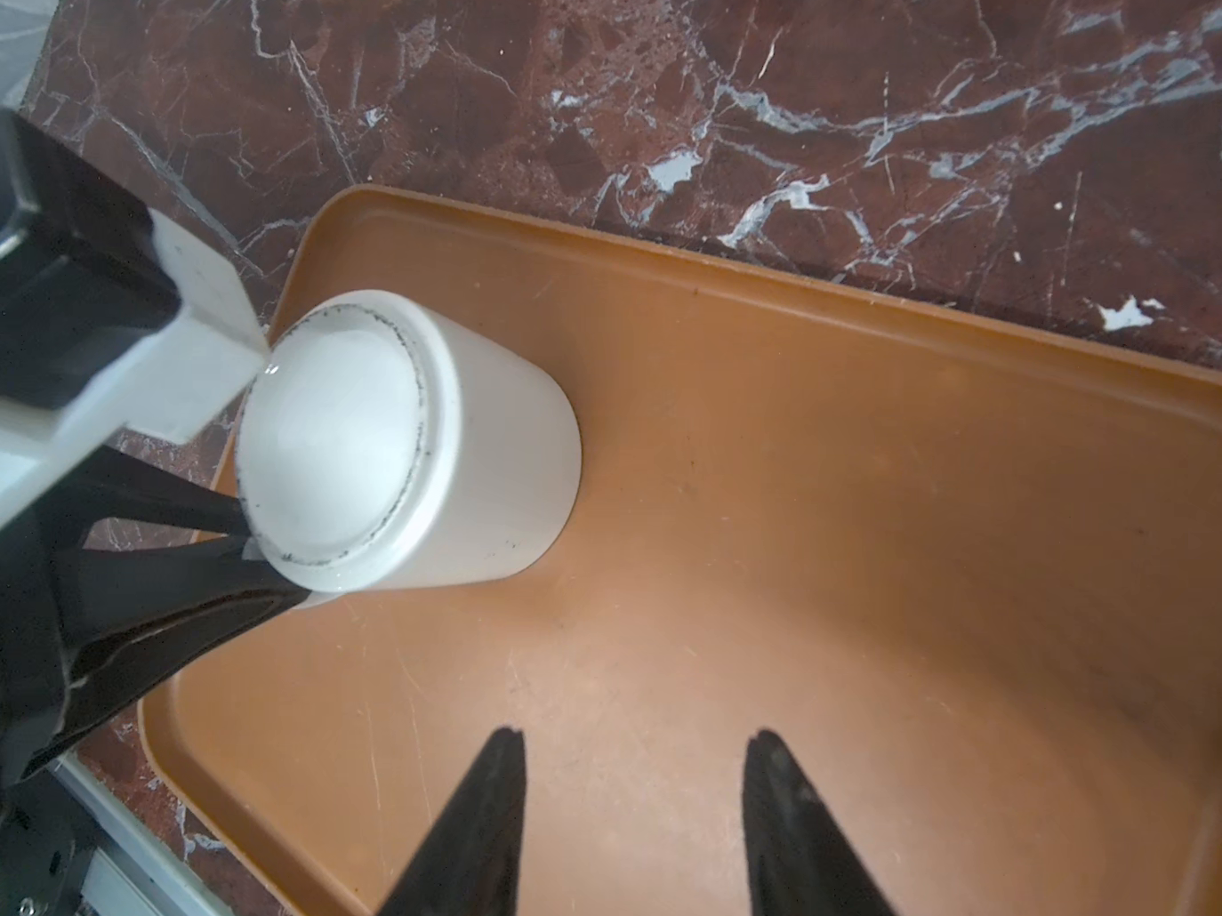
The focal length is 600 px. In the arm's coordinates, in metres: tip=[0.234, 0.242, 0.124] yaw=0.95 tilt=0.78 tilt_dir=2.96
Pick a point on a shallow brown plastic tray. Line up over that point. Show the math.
Shallow brown plastic tray: pixel (947, 616)
Spot straight below the gripper: (753, 654)
Gap right in the picture ≈ 0.058 m
Gap up in the picture ≈ 0.012 m
Picture right, in the arm's axes = (cos(yaw), sin(yaw)) = (cos(0.95), sin(0.95)) = (0.582, 0.813)
Picture up, in the arm's axes = (-sin(yaw), cos(yaw)) = (-0.813, 0.582)
Move = gap right × picture right + gap up × picture up = 0.058 × (0.582, 0.813) + 0.012 × (-0.813, 0.582) = (0.024, 0.054) m
Target = tip + move = (0.234, 0.242) + (0.024, 0.054) = (0.258, 0.296) m
Distance to move = √(0.024² + 0.054²) = 0.059 m
Lined up already (within 0.02 m)? 0.059 ≥ 0.02, so no
